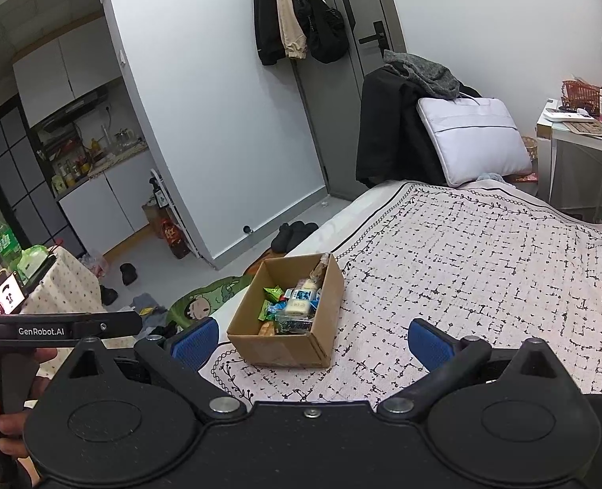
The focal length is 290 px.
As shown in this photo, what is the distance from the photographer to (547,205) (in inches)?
21.87

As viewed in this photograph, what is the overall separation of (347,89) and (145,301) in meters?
1.679

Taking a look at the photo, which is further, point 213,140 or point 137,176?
point 137,176

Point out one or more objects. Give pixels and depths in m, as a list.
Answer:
- box (280, 352): 0.449 m

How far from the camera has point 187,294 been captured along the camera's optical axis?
5.087ft

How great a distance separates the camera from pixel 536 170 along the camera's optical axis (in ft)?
2.503

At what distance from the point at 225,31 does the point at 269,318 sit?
5.029ft

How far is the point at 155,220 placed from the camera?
2080 mm

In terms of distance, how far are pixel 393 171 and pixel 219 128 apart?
1.020 metres

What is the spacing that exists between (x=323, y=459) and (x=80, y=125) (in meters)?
3.261

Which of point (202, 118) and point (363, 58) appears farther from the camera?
point (202, 118)

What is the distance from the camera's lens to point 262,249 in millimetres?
1702

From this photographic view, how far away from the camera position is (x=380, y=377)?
0.406m

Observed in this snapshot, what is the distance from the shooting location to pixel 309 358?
443 mm

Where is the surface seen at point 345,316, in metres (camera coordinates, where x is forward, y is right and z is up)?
(0.541, 0.083, -0.136)

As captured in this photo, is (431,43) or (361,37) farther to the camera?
(361,37)

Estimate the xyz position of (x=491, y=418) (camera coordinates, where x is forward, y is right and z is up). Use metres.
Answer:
(0.044, 0.039, -0.036)

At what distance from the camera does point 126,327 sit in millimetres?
188
